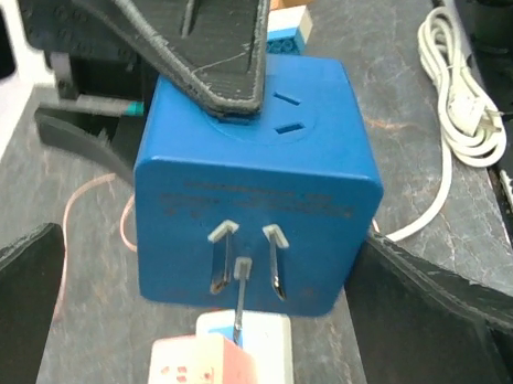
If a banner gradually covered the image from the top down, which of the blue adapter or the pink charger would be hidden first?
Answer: The blue adapter
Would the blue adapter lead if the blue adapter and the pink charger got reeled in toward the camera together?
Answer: Yes
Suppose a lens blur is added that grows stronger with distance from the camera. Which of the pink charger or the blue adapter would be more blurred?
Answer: The pink charger
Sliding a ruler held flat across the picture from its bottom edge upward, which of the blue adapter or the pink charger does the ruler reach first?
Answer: The pink charger
